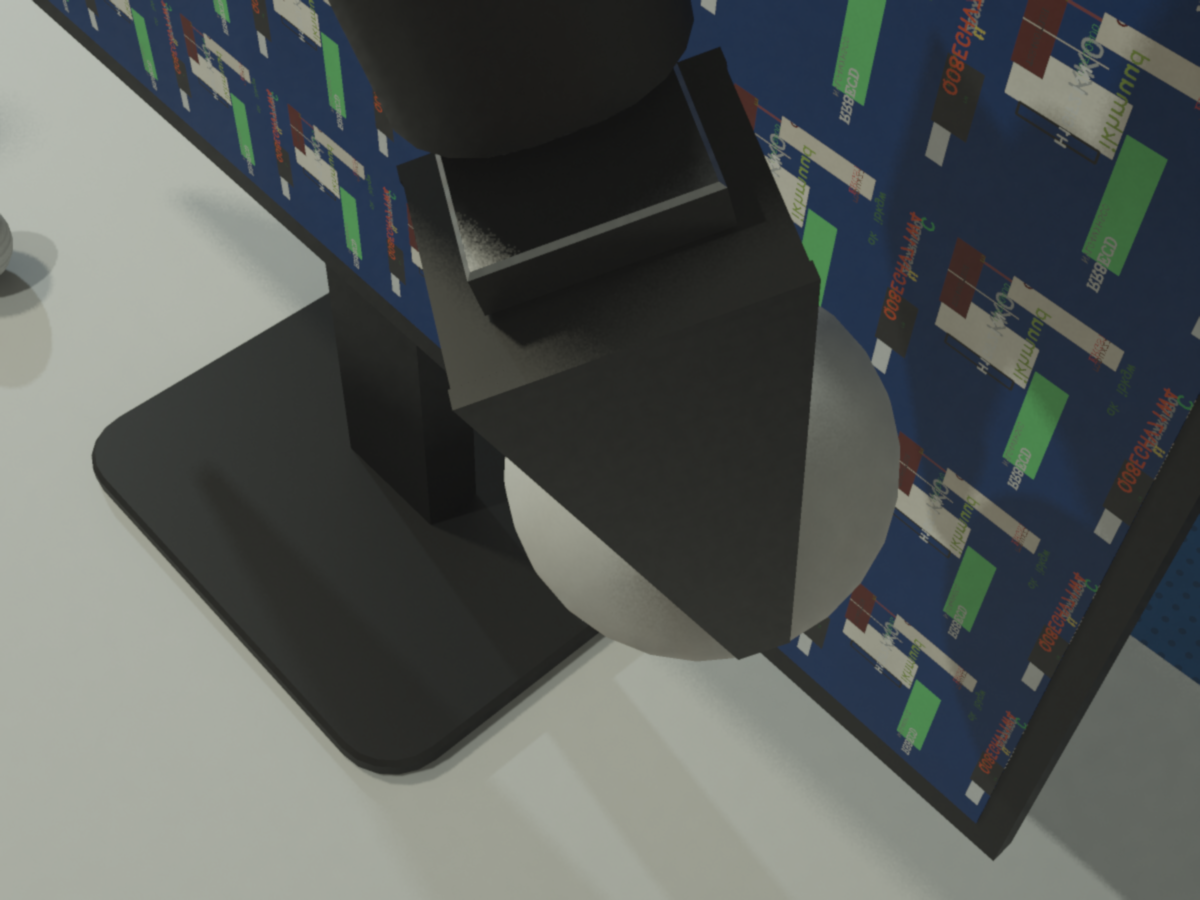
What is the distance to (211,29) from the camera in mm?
546

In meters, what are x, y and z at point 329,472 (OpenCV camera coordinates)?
(-0.117, 0.010, 0.690)

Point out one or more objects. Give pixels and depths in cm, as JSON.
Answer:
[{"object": "monitor", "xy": [925, 237], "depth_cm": 33.1}]

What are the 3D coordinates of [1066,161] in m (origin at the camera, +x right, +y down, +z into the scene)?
(0.085, -0.053, 0.292)

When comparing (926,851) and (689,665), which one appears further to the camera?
(689,665)

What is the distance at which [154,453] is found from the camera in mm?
692

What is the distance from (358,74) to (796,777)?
1.032ft

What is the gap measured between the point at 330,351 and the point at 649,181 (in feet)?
1.992

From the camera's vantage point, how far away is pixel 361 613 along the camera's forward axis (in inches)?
25.46

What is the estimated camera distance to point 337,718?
617 millimetres

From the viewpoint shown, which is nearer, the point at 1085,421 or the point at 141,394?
the point at 1085,421

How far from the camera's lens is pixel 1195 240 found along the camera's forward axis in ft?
0.916

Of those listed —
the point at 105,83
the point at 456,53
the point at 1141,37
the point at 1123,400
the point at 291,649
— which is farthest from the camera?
the point at 105,83

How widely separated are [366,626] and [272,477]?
0.286 feet

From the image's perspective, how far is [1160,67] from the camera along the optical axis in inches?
10.46

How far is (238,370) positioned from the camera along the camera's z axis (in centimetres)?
72.3

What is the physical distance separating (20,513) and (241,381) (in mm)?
110

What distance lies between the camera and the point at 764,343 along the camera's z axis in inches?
5.69
